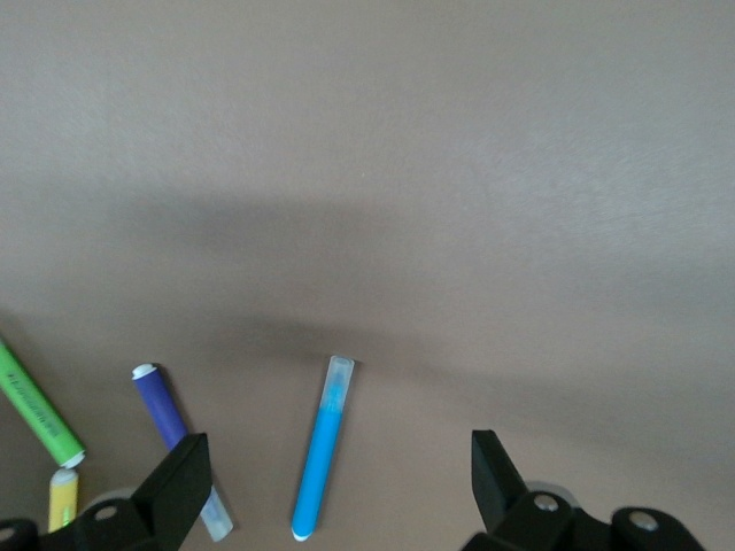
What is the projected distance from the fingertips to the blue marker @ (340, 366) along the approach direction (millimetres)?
For the fingertips to be even with the blue marker @ (340, 366), the arm must advance 121 millimetres.
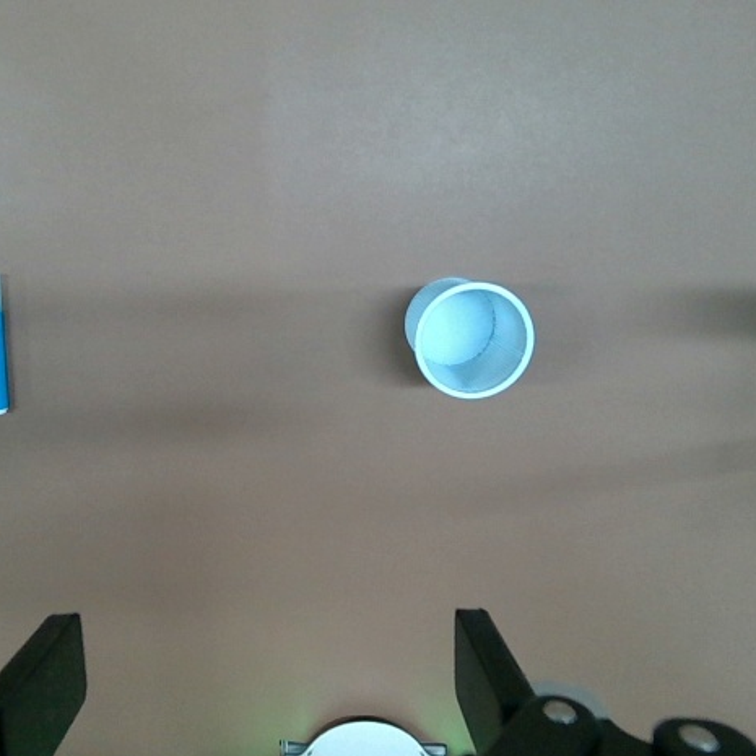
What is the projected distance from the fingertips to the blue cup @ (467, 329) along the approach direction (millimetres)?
For the fingertips to be even with the blue cup @ (467, 329), the arm must advance 412 millimetres.
